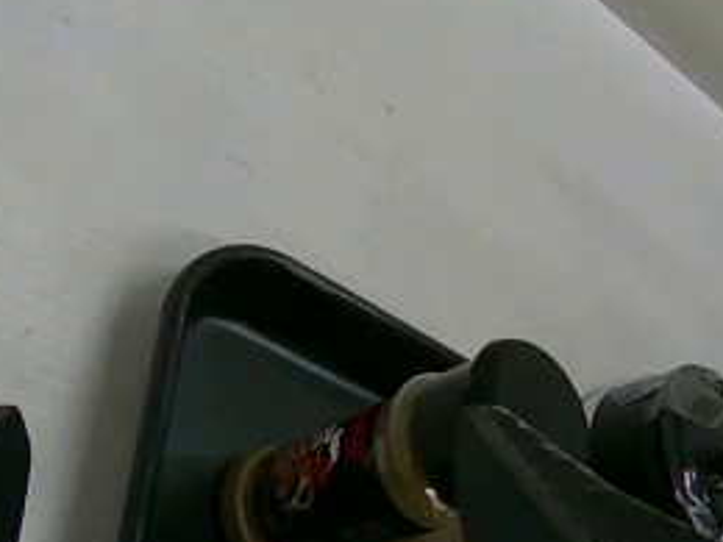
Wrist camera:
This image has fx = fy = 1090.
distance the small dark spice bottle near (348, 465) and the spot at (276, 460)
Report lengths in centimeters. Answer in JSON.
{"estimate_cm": 3.5}
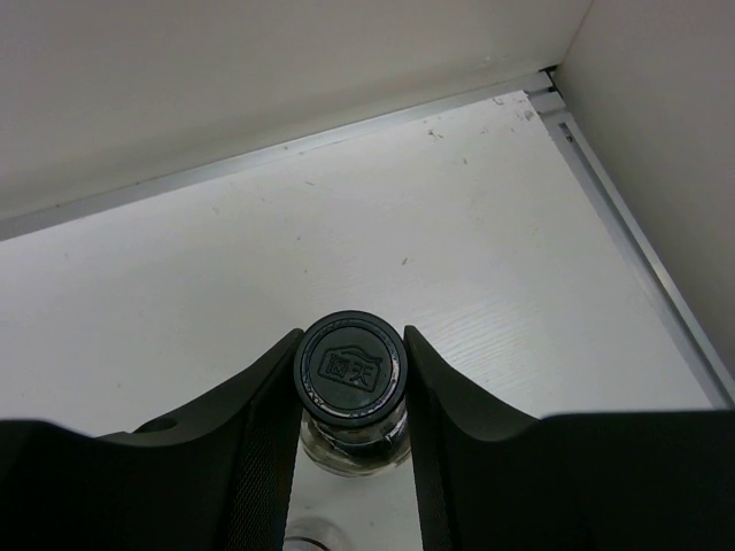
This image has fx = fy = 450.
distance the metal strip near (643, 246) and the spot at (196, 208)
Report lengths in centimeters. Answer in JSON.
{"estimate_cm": 41.5}
